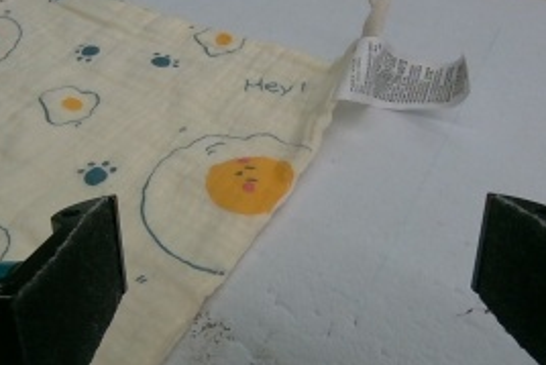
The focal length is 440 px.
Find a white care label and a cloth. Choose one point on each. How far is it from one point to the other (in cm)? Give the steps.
White care label: at (388, 82), depth: about 21.9 cm
Cloth: at (25, 96), depth: about 23.2 cm
Gap in the image plane: about 18.6 cm
Depth gap = 23.2 - 21.9 = 1.3 cm
Straight-line distance = sqrt(gap in the image plane^2 + depth gap^2) = sqrt(18.6^2 + 1.3^2) = 18.6 cm
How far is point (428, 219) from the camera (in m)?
0.176
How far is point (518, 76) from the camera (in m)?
0.231
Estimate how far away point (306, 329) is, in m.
0.150
